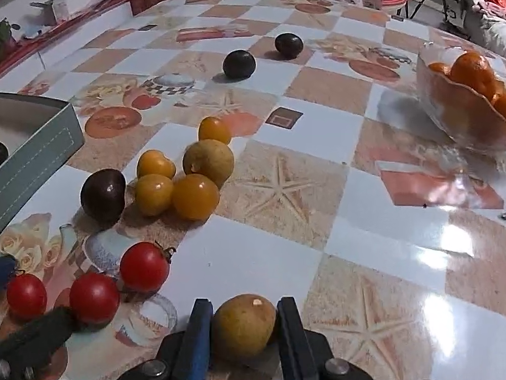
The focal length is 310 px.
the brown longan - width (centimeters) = 2
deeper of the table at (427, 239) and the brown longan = table
